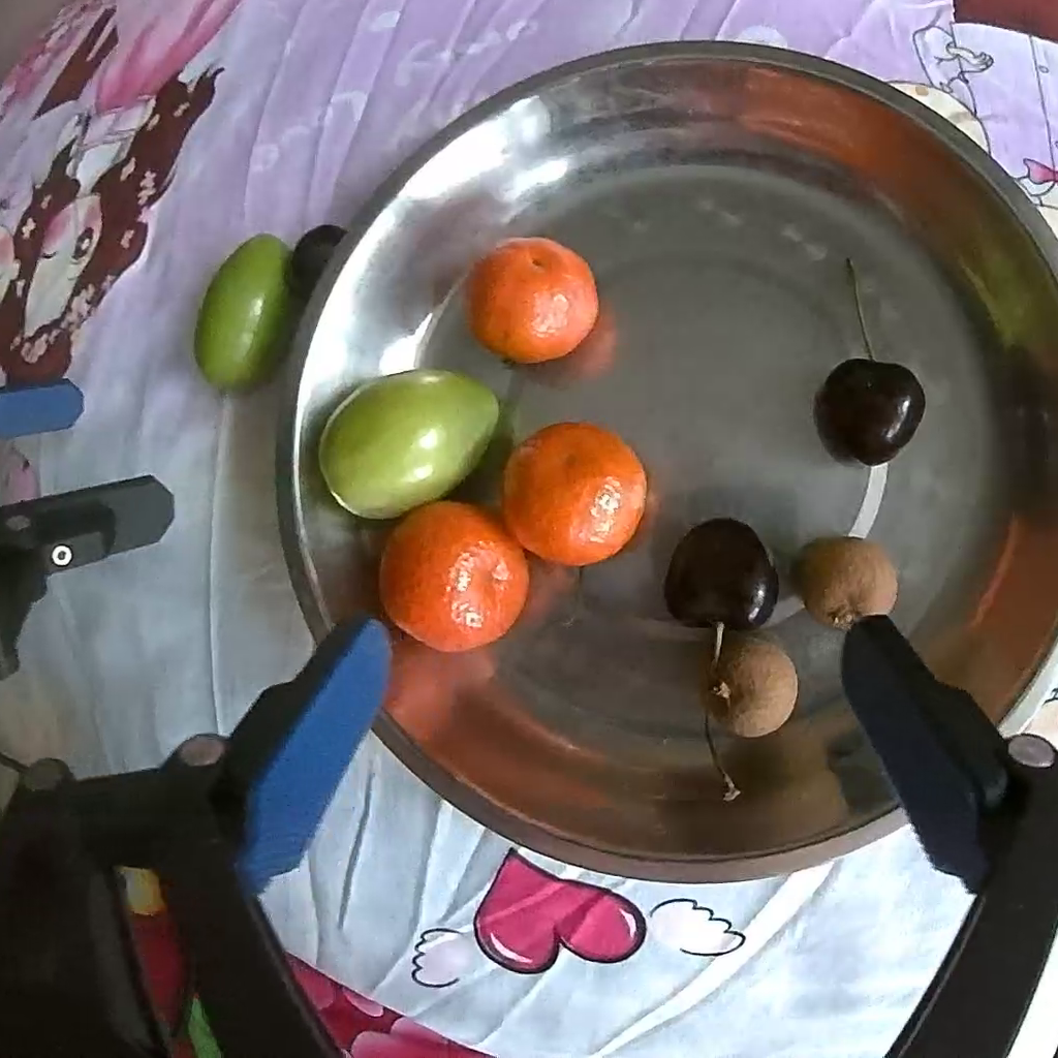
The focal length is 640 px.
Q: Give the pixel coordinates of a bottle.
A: There isn't a bottle in this view.
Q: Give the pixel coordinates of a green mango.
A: (407, 444)
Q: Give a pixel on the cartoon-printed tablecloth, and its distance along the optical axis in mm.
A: (412, 26), 225 mm
